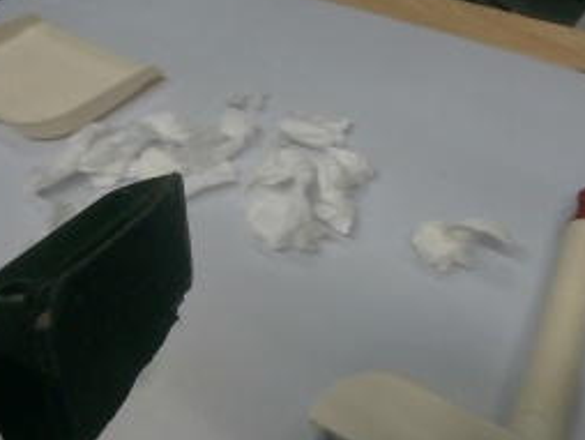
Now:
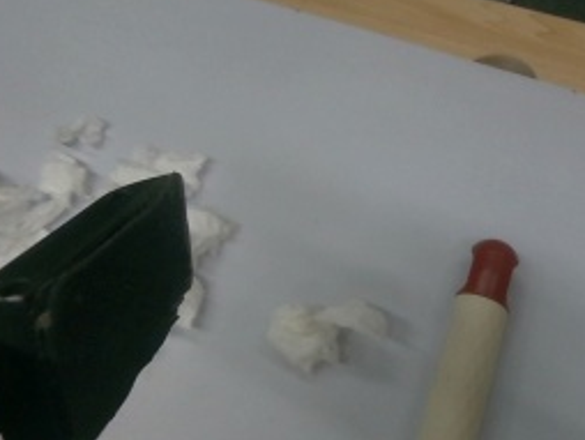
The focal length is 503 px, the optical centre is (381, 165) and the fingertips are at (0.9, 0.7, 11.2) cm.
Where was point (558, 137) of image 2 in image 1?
out of view
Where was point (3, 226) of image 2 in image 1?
[197, 154]
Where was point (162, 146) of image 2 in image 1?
[314, 110]
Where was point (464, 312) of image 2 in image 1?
[578, 232]
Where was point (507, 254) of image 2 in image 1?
out of view
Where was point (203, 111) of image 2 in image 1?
[345, 89]
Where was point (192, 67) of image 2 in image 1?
[333, 59]
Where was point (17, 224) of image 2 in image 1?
[206, 154]
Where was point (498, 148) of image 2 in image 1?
out of view
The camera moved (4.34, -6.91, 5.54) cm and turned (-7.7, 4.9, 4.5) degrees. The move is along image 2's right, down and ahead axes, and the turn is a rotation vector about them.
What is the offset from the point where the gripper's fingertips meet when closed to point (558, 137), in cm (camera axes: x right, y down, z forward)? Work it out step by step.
Match in image 1: out of view, so can't triangulate
Depth ≈ 29.0 cm
Right of the camera = (x - centre x) · depth / focal length = (558 - 381) · 29.0 / 503 = 10.2 cm
Down from the camera = (y - centre y) · depth / focal length = (137 - 165) · 29.0 / 503 = -1.6 cm
From the fingertips = (right, down, depth) - fingertips = (10.2, -1.6, 29.0) - (0.9, 0.7, 11.2) = (9.3, -2.3, 17.8) cm
Would closing now pinch that exact spot? no
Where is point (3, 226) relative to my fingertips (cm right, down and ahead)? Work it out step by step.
Match in image 1: (197, 154)
Lens distortion: small
With the camera's turn undone = (197, 154) rotated by (7.7, -4.9, -4.5) degrees = (141, 101)
Shift in x = 141 - 3 = 138 px
Pixels from centre = 141 - 381 = -240 px
Depth = (focal length · move right - pixels from centre · move ahead) / shift = (503 · 4.34 - (-240) · 5.54) / 138 = (2183.02 - (-1329.6)) / 138 = 3512.62 / 138 = 25.5 cm
Right of the camera ≈ -19.4 cm
Down from the camera ≈ 3.2 cm
From the fingertips = (right, down, depth) - fingertips = (-19.4, 3.2, 25.5) - (0.9, 0.7, 11.2) = (-20.3, 2.5, 14.3) cm
Would closing now pinch that exact spot? no
